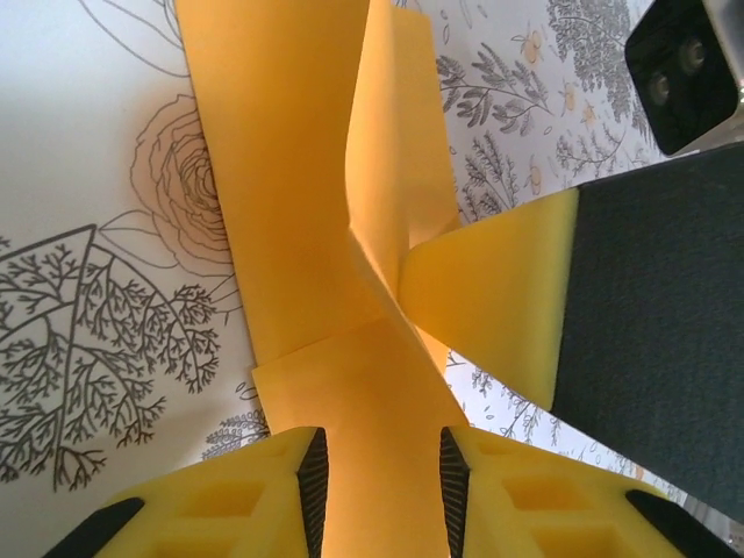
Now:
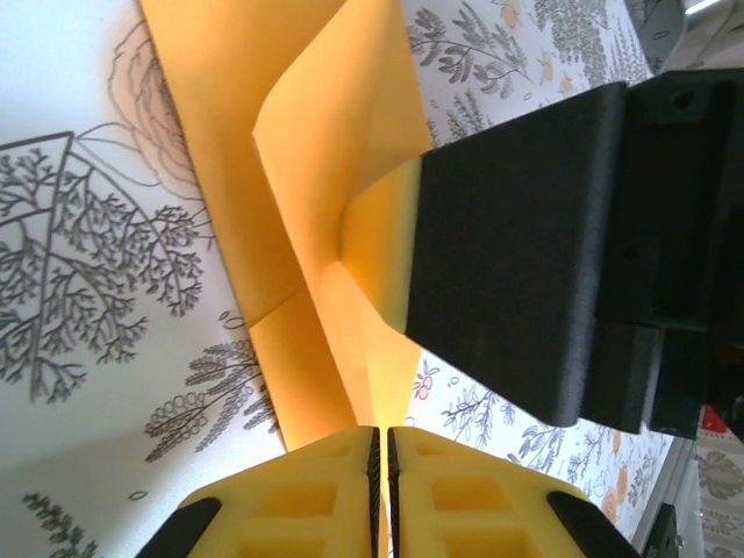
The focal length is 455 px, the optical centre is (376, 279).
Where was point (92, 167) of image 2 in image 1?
[113, 256]
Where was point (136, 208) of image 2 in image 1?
[155, 291]
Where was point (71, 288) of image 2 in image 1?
[93, 376]
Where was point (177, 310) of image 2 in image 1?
[194, 387]
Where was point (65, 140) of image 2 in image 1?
[88, 232]
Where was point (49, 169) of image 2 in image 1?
[73, 263]
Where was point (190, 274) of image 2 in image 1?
[207, 350]
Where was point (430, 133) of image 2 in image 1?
[448, 180]
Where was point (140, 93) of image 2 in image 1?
[160, 178]
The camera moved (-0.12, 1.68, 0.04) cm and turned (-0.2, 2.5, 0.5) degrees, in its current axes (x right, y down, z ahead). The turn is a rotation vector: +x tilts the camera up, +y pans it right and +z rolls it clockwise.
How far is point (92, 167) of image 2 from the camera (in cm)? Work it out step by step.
Match in image 1: (113, 256)
Lens distortion: small
Without the rotation = (113, 256) rotated by (0.2, -2.5, -0.5) degrees = (86, 256)
Parallax in y = 256 - 167 = 89 px
Pixels from centre = 256 - 279 = -23 px
Depth = (focal length * move down - pixels from centre * move ahead) / parallax = (455 * 1.68 - (-23) * 0.04) / 89 = (764.4 - (-0.92)) / 89 = 765.32 / 89 = 8.6 cm
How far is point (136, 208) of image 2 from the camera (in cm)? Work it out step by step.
Match in image 1: (155, 291)
Lens distortion: small
Without the rotation = (155, 291) rotated by (0.2, -2.5, -0.5) degrees = (130, 292)
Parallax in y = 292 - 208 = 84 px
Pixels from centre = 292 - 279 = 13 px
Depth = (focal length * move down - pixels from centre * move ahead) / parallax = (455 * 1.68 - 13 * 0.04) / 84 = (764.4 - 0.52) / 84 = 763.88 / 84 = 9.1 cm
